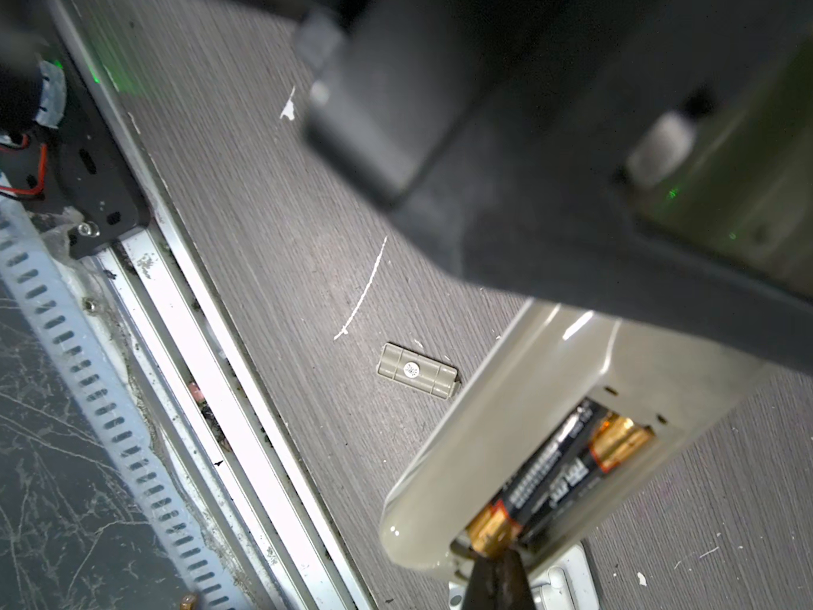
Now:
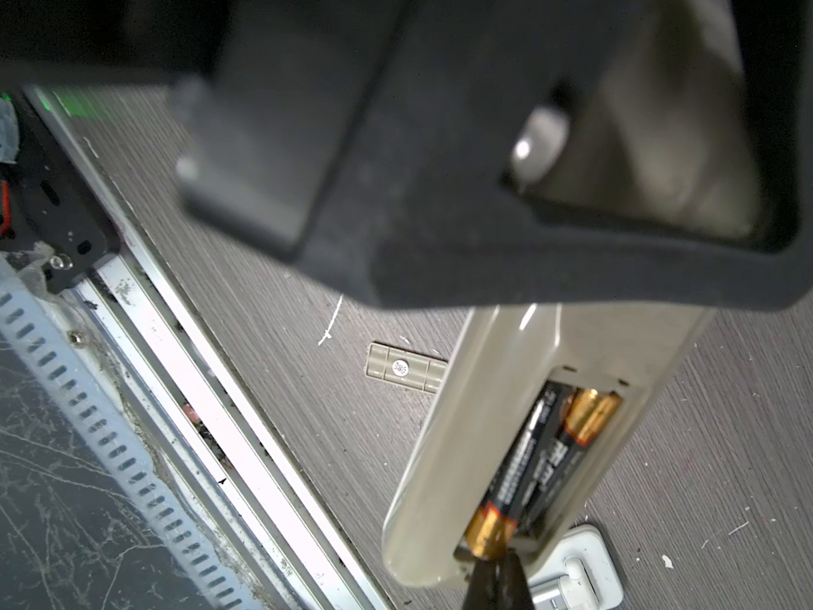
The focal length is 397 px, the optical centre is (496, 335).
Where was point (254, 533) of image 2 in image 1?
[244, 518]
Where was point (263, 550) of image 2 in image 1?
[251, 536]
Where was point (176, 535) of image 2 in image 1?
[162, 513]
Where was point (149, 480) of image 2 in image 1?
[142, 455]
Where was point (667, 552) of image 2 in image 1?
[643, 570]
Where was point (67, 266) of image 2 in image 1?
[93, 234]
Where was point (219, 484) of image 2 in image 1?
[215, 465]
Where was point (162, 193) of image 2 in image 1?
[199, 176]
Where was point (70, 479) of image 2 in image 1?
[58, 446]
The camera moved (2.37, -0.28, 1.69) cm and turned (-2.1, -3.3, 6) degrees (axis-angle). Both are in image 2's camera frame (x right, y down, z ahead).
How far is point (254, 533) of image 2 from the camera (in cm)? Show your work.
Match in image 1: (244, 518)
Lens distortion: small, but non-square pixels can throw off triangulation
Depth ≈ 30.9 cm
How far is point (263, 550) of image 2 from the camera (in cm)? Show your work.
Match in image 1: (251, 536)
Lens distortion: small, but non-square pixels can throw off triangulation
Depth ≈ 31.2 cm
